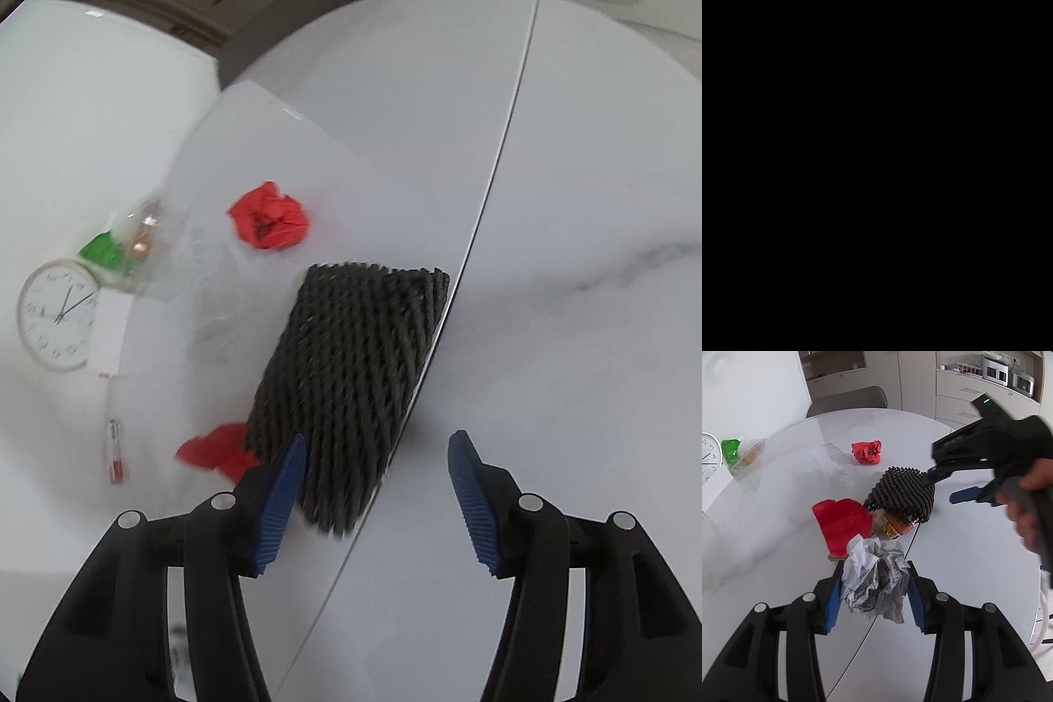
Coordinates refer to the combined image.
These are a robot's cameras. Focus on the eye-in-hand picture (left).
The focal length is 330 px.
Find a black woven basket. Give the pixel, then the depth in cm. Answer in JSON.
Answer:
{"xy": [353, 389], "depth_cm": 14.7}

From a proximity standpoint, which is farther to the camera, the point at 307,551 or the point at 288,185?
the point at 288,185

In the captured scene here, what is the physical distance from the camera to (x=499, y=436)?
128 millimetres

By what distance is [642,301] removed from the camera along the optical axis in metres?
0.094

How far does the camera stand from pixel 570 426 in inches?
4.28

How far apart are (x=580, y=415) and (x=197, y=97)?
3.139 feet

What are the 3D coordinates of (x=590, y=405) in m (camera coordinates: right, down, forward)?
(0.093, 0.021, 0.105)

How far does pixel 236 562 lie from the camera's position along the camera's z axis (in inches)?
2.48

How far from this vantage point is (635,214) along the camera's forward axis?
0.096m

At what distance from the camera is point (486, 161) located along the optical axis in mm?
147

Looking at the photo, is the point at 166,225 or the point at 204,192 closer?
the point at 204,192

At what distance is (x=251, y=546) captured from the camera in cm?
6.6

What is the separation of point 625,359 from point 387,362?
0.101 m

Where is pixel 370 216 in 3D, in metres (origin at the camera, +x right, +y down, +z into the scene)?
(0.011, -0.083, 0.194)

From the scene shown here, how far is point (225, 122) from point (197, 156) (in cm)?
9.7

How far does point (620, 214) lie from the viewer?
10.1cm

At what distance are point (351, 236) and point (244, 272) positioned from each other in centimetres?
12.3

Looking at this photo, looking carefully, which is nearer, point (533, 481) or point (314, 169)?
point (533, 481)
